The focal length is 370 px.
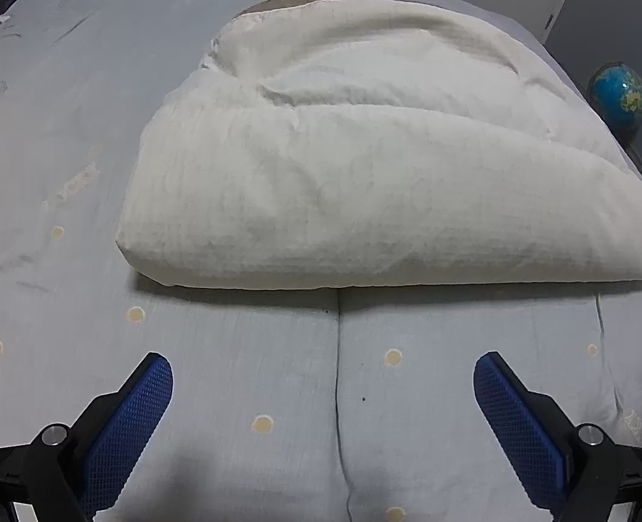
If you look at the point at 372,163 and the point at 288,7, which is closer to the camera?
the point at 372,163

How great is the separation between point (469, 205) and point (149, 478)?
0.267m

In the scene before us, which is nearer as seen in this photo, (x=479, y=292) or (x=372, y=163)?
(x=372, y=163)

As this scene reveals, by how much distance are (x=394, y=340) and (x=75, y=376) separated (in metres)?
0.226

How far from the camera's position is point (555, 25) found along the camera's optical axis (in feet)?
5.480

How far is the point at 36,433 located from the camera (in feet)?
0.561

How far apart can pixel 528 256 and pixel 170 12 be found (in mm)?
712

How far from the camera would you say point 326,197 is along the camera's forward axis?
21.8 centimetres

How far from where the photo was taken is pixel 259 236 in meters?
0.219

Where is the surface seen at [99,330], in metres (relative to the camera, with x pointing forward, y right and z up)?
(0.221, -0.153, -0.049)

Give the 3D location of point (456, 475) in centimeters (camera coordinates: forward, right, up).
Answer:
(20.9, 9.1, -14.5)

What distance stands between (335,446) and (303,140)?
0.191 m

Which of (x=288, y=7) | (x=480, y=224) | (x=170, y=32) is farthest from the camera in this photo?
(x=170, y=32)

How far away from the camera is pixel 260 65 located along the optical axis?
11.18 inches

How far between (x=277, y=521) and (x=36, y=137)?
1.506 feet

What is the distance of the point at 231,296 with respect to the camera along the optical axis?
25.8 centimetres

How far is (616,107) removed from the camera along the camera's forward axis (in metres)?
1.061

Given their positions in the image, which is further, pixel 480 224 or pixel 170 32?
pixel 170 32

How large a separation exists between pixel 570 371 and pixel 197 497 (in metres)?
0.312

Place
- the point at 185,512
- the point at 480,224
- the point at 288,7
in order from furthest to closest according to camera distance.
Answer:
the point at 288,7 > the point at 480,224 > the point at 185,512

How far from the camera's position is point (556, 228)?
246mm

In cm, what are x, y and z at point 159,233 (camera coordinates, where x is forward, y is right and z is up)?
(21.1, -9.8, 1.7)

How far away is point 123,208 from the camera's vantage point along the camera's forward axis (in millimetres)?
212
